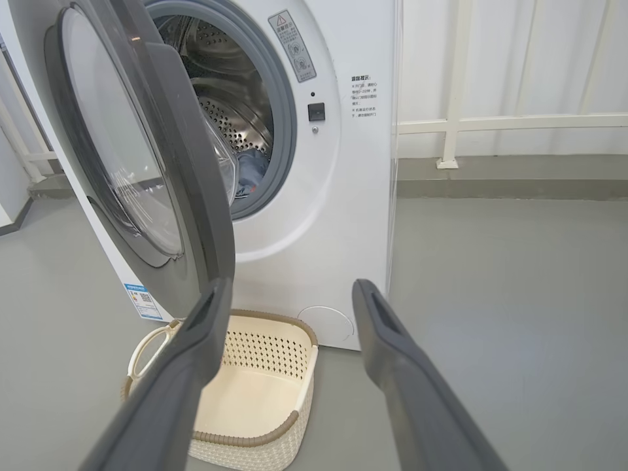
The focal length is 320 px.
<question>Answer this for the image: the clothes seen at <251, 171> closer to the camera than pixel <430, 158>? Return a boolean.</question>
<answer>true</answer>
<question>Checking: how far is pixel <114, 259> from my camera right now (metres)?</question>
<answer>0.635 metres</answer>
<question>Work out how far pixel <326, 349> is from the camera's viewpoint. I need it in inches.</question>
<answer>24.6 inches</answer>
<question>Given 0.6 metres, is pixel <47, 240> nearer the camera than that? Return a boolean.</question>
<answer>false</answer>
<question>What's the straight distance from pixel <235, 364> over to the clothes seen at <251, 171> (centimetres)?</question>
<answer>36.9 centimetres</answer>
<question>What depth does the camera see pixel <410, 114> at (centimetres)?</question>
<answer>116.2 centimetres</answer>
